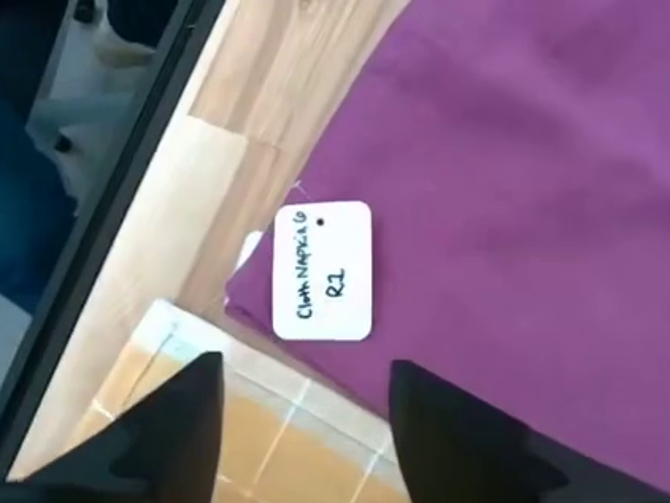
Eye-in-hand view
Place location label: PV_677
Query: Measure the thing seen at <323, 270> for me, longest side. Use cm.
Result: 5.0
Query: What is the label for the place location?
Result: The place location label is PV_677.
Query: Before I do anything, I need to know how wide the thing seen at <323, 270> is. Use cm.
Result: 3.5
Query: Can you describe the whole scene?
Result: A purple cloth with a white handwritten tag on it lies on a light wooden surface. Next to it is a tan and white checked item, and two dark gripper fingers reach in from the bottom. A black edge runs along the left side, with a dim area beyond it.
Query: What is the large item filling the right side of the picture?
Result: A purple cloth napkin
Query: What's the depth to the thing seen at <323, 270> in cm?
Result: 18.6
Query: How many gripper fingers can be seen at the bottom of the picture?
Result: Two gripper fingers can be seen.
